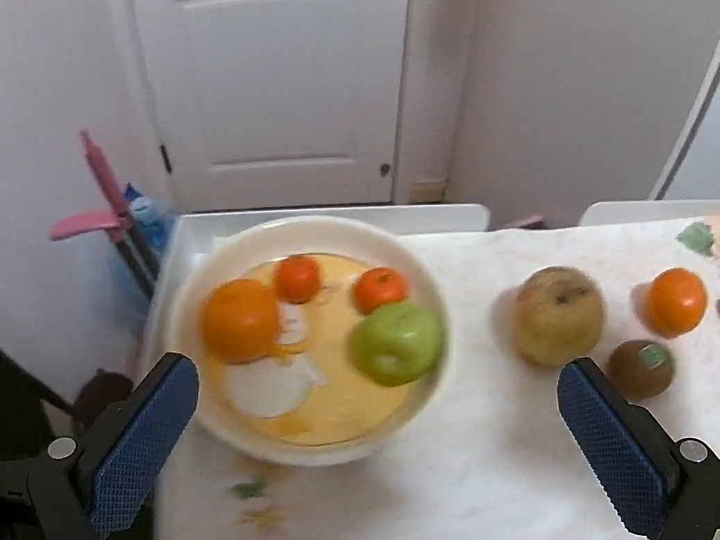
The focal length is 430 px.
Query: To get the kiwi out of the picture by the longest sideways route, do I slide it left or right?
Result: left
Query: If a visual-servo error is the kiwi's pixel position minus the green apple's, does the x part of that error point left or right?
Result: right
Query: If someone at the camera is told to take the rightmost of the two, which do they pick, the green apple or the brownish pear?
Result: the brownish pear
